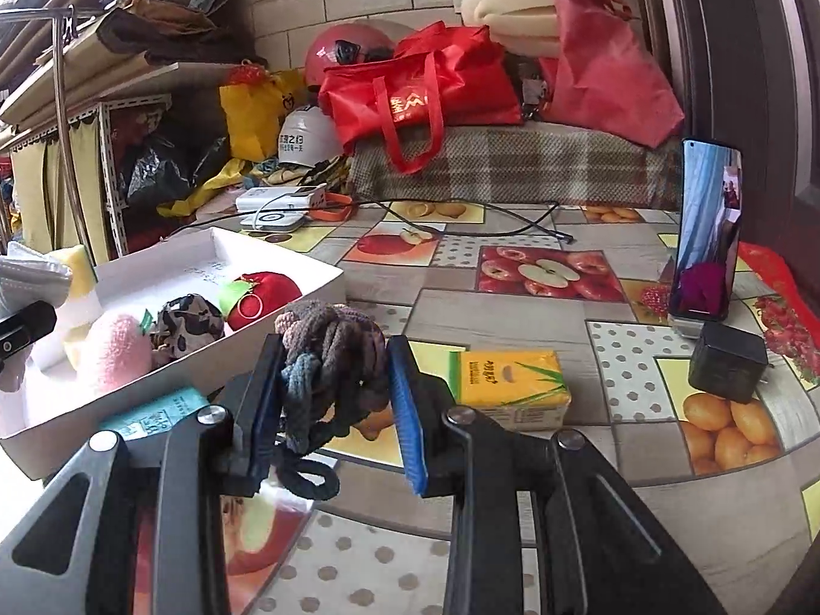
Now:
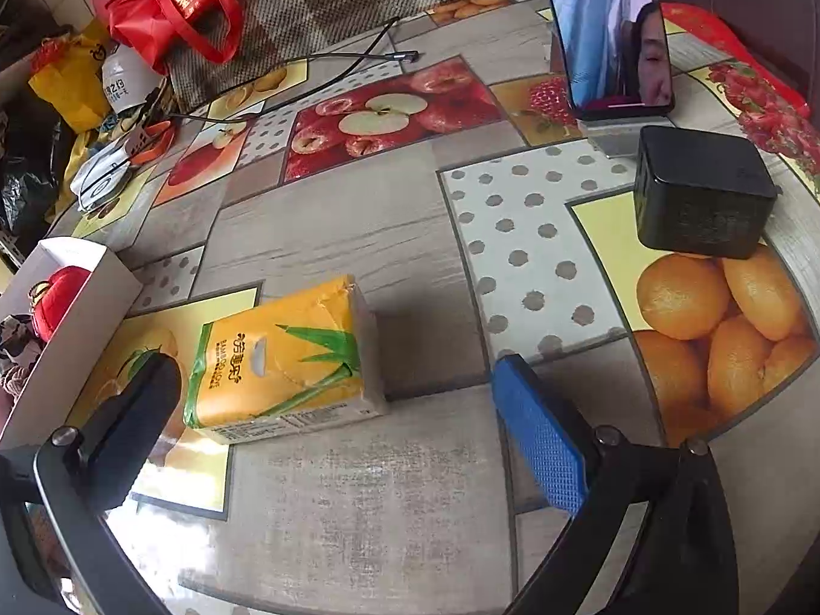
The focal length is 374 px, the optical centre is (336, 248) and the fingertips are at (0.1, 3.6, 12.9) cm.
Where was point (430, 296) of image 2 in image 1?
[579, 380]
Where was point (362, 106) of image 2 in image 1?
[534, 261]
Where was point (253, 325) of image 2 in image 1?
[497, 359]
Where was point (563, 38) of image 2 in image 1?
[678, 260]
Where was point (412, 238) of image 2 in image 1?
[568, 350]
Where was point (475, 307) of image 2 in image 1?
[603, 391]
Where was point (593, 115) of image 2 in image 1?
[679, 313]
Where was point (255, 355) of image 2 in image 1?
[504, 373]
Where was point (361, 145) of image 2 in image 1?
[536, 288]
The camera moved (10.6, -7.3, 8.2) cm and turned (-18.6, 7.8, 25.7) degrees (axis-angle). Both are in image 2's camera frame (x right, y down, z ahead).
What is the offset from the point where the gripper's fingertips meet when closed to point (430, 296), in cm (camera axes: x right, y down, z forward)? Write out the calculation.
Match in image 1: (579, 380)
Lens distortion: large, but it mostly cancels out here
With the camera's turn undone = (579, 380) rotated by (18.6, -7.8, -25.7) degrees = (514, 157)
Disparity in y = 157 − 296 = -139 px
Pixels from centre = 157 − 248 = -91 px
Depth = (focal length × move down − pixels from centre × move ahead) ÷ disparity = (374 × (-7.3) − (-91) × 8.2) ÷ (-139) = (-2730.2 − (-746.2)) ÷ (-139) = -1984 ÷ (-139) = 14.3 cm
Right of the camera ≈ 3.7 cm
Down from the camera ≈ 1.9 cm
From the fingertips = (right, down, depth) − fingertips = (3.7, 1.9, 14.3) − (0.1, 3.6, 12.9) = (3.6, -1.7, 1.4) cm
Would the fingertips close on that exact spot? no
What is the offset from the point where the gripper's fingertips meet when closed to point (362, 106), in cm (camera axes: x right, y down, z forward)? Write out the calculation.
Match in image 1: (534, 261)
Lens distortion: too large to triangulate
Depth ≈ 28.7 cm
Right of the camera ≈ 2.1 cm
Down from the camera ≈ -11.6 cm
From the fingertips = (right, down, depth) − fingertips = (2.1, -11.6, 28.7) − (0.1, 3.6, 12.9) = (2.0, -15.2, 15.8) cm
Would the fingertips close on that exact spot? no
